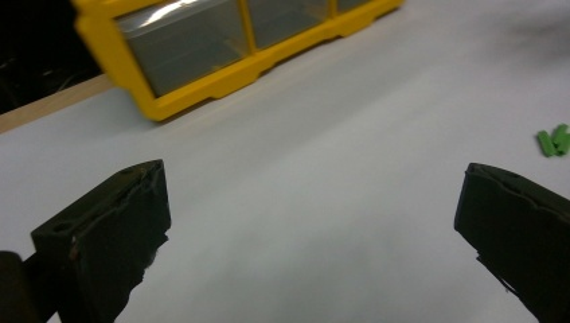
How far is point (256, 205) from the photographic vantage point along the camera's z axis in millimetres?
232

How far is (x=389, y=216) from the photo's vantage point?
8.38 inches

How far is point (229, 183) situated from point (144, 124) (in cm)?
13.8

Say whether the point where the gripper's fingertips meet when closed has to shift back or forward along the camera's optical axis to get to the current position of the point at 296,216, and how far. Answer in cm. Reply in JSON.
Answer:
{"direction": "forward", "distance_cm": 10.8}

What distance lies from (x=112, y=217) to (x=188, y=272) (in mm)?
155

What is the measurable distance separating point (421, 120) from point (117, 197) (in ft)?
0.878

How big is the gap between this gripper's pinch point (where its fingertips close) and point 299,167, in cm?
13.9

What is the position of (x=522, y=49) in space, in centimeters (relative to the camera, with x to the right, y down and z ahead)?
(26.9, -12.8, 32.8)

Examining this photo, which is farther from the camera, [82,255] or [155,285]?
[155,285]

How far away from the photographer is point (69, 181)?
27.4 cm

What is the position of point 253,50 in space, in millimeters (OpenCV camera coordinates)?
(-36, -126, 329)

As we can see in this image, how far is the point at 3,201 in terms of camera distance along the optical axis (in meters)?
0.267

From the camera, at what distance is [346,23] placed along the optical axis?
14.80 inches

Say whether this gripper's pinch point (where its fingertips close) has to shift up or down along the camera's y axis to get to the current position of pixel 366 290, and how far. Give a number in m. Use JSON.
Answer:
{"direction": "down", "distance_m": 0.073}

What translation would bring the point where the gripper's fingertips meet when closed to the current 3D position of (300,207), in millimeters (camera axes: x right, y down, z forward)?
(2, 28, 113)

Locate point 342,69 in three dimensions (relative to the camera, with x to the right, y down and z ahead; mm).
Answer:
(67, -108, 342)

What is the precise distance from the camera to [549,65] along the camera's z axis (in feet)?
0.996

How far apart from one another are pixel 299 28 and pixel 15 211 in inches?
13.50

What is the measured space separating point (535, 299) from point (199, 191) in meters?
0.222

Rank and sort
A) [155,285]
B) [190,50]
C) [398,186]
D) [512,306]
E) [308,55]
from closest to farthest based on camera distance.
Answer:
[512,306] → [155,285] → [398,186] → [190,50] → [308,55]

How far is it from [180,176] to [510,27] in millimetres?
426

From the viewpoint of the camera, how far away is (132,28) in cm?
24.5

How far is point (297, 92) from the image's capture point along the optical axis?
0.322 meters

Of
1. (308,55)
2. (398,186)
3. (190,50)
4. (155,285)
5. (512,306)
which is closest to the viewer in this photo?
(512,306)

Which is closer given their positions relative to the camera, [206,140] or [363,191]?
[363,191]

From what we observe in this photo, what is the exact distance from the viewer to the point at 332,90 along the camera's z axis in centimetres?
31.7

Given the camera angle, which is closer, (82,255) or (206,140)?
(82,255)
